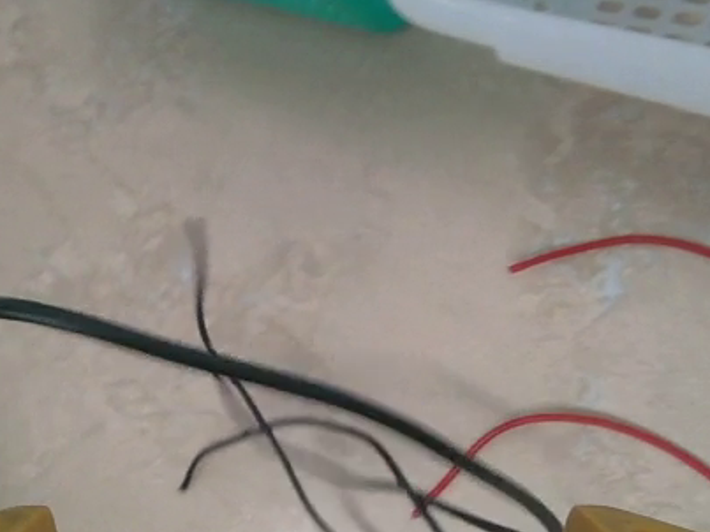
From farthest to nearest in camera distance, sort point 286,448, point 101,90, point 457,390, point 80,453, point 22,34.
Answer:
point 22,34
point 101,90
point 80,453
point 286,448
point 457,390

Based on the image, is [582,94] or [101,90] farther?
[101,90]

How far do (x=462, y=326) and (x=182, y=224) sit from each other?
0.582ft

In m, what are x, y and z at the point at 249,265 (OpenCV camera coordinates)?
(-0.057, 0.000, 0.368)

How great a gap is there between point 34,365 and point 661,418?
0.355m

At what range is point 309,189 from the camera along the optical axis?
0.363 m

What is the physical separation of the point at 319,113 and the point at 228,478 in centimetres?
19.5

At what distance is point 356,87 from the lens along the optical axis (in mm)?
365

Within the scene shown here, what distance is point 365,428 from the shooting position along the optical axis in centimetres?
31.8

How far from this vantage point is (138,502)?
1.197 ft

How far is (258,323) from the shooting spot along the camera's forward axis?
1.173 ft

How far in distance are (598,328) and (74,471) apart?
0.296 m

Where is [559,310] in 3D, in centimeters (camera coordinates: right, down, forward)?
(8.4, 1.9, 29.4)

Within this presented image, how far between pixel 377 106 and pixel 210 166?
0.105 meters

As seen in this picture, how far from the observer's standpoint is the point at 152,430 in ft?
1.220

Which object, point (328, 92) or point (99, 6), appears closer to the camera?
point (328, 92)

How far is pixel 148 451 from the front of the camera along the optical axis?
370 millimetres

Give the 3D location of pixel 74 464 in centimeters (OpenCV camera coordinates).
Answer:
(-16.4, 11.6, 39.1)

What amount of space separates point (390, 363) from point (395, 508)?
0.210ft

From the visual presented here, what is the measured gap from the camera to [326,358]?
0.335 m

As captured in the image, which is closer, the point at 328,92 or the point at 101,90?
the point at 328,92

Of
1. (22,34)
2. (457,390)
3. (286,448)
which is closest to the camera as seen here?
(457,390)

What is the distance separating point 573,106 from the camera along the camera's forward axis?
0.312 metres
